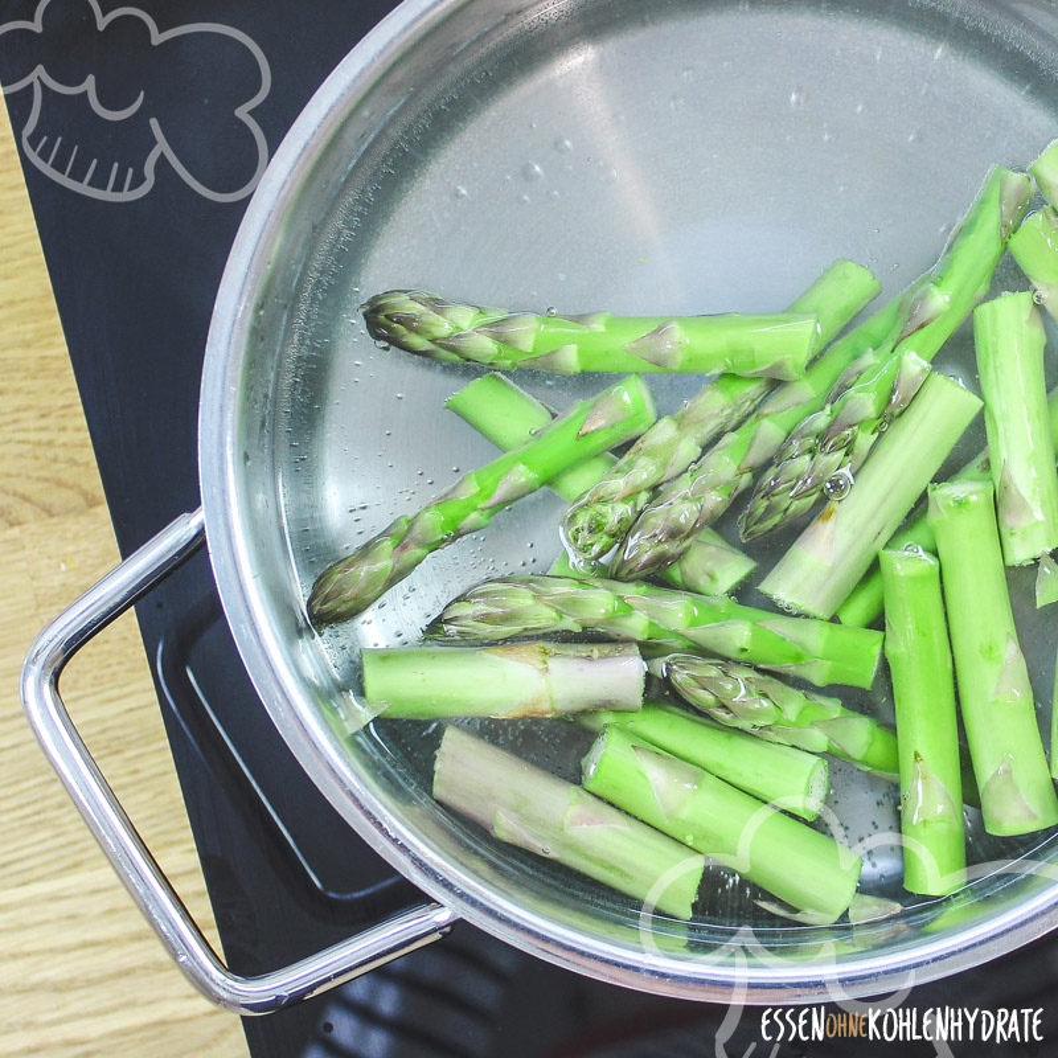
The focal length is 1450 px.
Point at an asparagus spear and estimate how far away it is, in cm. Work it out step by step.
Position in the image: (590, 337)
Endpoints: (368, 325), (812, 349)
Size in pixels = √((812 − 368)² + (349 − 325)²) = 445 px
Actual size ≈ 10.5 cm
Distance = focal length × actual size ÷ size in pixels = 1450 × 10.5 ÷ 445 = 34.2 cm
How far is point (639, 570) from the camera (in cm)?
33.9
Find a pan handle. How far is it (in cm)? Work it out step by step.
Position in the image: (134, 845)
Endpoints: (58, 615), (300, 996)
Size in pixels = √((300 − 58)² + (996 − 615)²) = 451 px
Actual size ≈ 9.9 cm
Distance = focal length × actual size ÷ size in pixels = 1450 × 9.9 ÷ 451 = 31.8 cm
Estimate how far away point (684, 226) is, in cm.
36.3
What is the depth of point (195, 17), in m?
0.36
